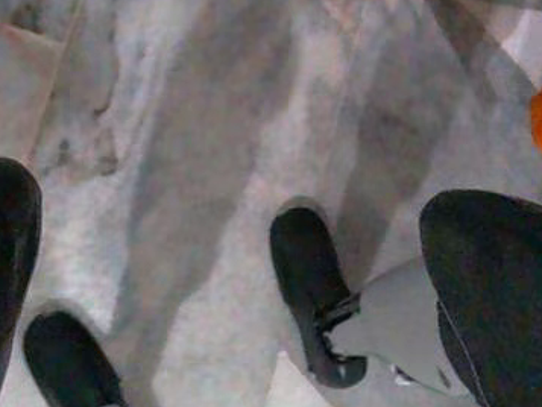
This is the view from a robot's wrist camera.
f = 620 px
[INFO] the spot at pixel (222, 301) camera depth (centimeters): 64.6
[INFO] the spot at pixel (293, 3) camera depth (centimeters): 67.7
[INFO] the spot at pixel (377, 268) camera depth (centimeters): 70.1
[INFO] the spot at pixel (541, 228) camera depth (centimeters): 8.4
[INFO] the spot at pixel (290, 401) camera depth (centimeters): 66.4
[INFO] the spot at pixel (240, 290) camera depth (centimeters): 65.2
